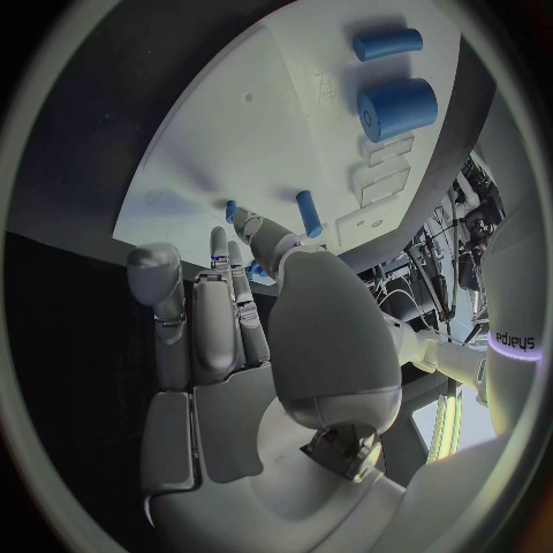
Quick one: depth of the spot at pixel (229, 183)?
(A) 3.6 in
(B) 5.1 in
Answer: B
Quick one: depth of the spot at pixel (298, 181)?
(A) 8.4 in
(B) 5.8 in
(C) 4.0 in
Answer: B
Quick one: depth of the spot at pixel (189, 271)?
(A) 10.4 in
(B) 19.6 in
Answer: A
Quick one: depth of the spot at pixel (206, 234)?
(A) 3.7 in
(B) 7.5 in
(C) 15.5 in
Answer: B
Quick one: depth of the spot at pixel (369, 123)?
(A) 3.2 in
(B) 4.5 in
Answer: A
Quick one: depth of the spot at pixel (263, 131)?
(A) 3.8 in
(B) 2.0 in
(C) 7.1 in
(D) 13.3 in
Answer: A
